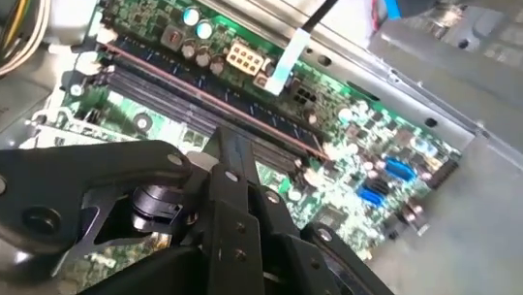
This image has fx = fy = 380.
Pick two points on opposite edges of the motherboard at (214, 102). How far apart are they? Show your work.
Actual span ~ 23.4 cm
Endpoints: (95, 52), (427, 193)
Apparent span = sqrt((427 - 95)**2 + (193 - 52)**2) = 361 px
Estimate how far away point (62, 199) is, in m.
0.07
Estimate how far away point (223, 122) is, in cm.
23.4
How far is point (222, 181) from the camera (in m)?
0.12
